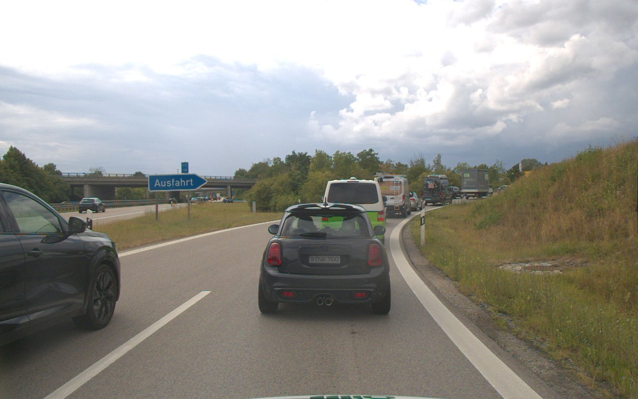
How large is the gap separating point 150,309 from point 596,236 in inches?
421

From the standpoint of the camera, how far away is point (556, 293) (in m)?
7.58

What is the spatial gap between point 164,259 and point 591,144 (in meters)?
17.4

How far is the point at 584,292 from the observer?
30.4 feet

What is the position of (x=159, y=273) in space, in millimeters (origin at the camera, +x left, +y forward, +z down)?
(3234, 10570, 1455)

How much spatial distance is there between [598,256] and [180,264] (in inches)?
357

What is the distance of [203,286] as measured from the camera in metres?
9.03

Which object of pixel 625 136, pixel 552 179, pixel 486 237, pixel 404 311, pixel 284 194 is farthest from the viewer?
pixel 284 194

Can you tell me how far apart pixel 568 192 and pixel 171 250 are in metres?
12.8

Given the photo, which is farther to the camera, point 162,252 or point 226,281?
point 162,252

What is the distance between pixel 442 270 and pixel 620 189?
7.05m

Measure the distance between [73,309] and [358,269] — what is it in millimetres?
3247

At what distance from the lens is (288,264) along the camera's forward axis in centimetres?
675

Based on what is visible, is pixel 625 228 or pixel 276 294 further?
pixel 625 228

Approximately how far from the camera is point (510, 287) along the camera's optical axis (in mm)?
7716

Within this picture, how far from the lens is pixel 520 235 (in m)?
18.2

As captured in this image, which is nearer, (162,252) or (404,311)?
(404,311)

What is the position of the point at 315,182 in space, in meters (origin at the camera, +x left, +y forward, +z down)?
(1.09, 63.73, -1.59)

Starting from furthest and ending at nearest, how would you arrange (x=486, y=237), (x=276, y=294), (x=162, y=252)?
(x=486, y=237) → (x=162, y=252) → (x=276, y=294)

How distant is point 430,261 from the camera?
1320 cm

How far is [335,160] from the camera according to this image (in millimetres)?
76741

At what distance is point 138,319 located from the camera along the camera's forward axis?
22.1 ft

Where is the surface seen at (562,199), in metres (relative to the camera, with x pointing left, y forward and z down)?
(-8.46, 19.02, 0.10)
